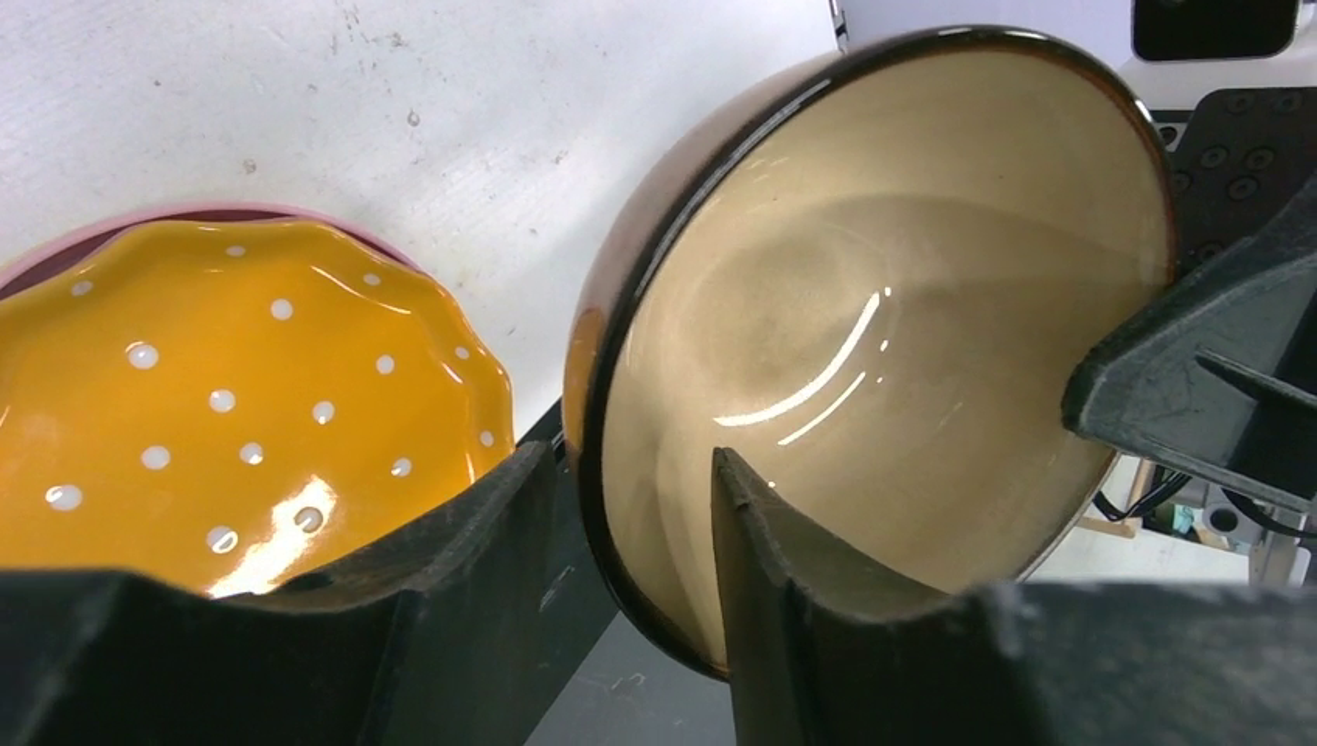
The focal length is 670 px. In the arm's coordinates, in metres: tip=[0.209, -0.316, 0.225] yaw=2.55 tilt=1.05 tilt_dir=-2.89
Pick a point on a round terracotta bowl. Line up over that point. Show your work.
Round terracotta bowl: at (889, 241)
Going straight down, the gripper lands at: (631, 457)
Error right in the picture ~ 0.056 m
Error up in the picture ~ 0.048 m
Picture right, in the arm's axes = (cos(yaw), sin(yaw)) = (cos(2.55), sin(2.55)) = (-0.830, 0.558)
Picture up, in the arm's axes = (-sin(yaw), cos(yaw)) = (-0.558, -0.830)
Move = error right * picture right + error up * picture up = 0.056 * (-0.830, 0.558) + 0.048 * (-0.558, -0.830) = (-0.073, -0.009) m
Target = tip + move = (0.209, -0.316) + (-0.073, -0.009) = (0.136, -0.325) m
Length of the move = sqrt((-0.073)**2 + (-0.009)**2) = 0.074 m
Lined up before moving (within 0.02 m)? 0.074 >= 0.02, so no
